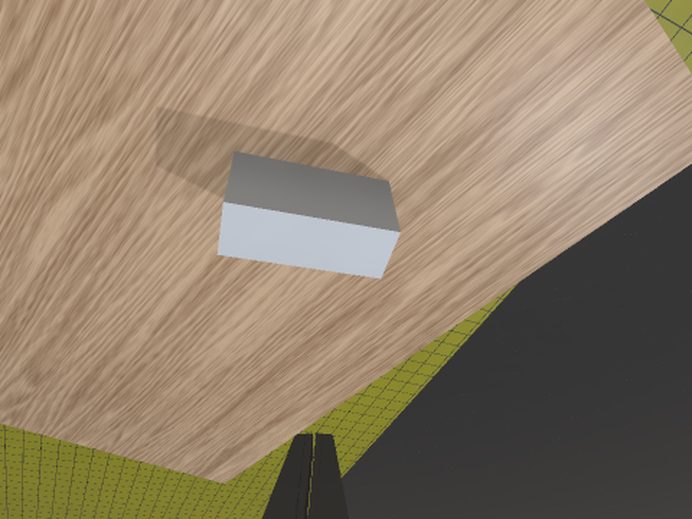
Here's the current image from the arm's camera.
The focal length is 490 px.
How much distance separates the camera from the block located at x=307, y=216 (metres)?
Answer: approximately 0.217 metres
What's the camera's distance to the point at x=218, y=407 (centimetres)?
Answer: approximately 39.3 centimetres
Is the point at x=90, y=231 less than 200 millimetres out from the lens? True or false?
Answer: false
